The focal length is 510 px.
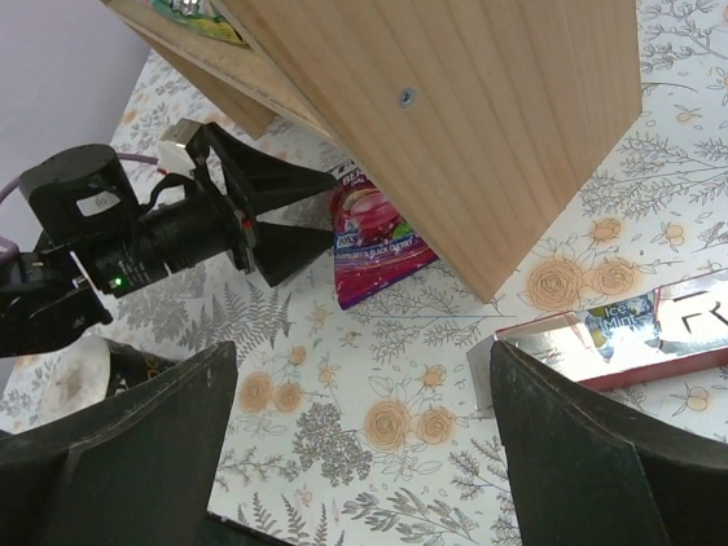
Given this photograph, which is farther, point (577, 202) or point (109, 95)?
point (109, 95)

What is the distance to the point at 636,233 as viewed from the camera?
37.0 centimetres

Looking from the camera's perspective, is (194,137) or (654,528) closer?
(654,528)

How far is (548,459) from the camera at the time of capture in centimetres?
10.0

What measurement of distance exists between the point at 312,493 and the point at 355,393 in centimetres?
8.9

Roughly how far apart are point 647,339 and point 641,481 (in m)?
0.27

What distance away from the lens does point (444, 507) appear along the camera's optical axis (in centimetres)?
35.9

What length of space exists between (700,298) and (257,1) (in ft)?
0.94

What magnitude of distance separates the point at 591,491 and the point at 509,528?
29.4 cm

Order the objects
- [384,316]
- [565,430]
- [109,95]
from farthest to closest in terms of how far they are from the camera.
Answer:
[109,95] > [384,316] > [565,430]

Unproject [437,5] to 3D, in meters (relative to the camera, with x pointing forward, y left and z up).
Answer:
(0.228, -0.032, 0.118)

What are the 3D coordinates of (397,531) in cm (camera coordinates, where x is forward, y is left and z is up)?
(37.0, -2.5, -19.2)

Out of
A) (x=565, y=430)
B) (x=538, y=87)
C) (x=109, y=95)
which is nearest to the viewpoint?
(x=565, y=430)

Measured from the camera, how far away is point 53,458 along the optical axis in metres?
0.07

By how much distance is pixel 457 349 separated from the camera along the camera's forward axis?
0.40 m

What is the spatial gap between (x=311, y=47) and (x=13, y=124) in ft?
2.51

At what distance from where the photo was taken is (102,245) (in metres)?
0.39

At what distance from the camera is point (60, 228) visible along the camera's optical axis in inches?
14.56

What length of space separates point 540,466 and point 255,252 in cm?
41.9

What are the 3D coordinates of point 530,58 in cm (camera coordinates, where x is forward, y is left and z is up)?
(28.5, -9.3, 11.9)

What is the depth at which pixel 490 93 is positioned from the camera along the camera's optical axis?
0.28m

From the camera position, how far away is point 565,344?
0.33 meters

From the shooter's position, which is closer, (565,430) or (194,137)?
(565,430)
